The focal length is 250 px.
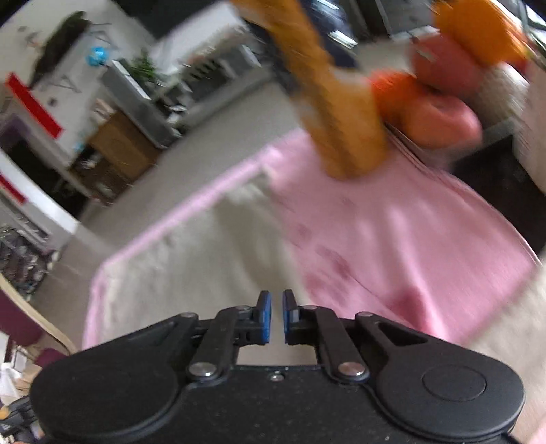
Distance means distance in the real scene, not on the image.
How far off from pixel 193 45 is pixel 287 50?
206.5cm

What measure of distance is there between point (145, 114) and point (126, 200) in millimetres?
755

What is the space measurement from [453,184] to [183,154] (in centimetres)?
183.7

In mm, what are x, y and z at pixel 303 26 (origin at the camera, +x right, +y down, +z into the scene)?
(21, -180, 161)

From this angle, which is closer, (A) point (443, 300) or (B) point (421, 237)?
(A) point (443, 300)

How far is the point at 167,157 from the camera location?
6.209ft

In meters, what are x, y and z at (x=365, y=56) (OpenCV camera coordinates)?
(0.597, -1.240, 1.349)

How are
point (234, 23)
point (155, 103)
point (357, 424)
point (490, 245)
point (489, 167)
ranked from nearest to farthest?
1. point (357, 424)
2. point (490, 245)
3. point (489, 167)
4. point (234, 23)
5. point (155, 103)

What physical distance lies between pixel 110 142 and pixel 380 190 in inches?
85.92

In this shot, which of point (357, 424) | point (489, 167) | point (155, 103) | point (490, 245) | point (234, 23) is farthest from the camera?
point (155, 103)

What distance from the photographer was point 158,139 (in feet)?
6.307

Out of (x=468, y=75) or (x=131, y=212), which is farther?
(x=131, y=212)

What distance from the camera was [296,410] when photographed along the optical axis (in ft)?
0.145

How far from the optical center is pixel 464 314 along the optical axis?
0.483ft

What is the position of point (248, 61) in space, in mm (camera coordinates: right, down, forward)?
(-236, -1362, 1631)

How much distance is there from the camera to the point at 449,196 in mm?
200

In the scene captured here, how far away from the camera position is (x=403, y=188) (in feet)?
0.762

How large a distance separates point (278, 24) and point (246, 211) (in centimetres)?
22.7

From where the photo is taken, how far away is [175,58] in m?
1.583

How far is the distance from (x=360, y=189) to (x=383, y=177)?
0.029 metres

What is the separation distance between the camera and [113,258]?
0.473 m

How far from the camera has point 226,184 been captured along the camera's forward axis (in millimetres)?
388

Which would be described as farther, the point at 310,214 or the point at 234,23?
the point at 234,23
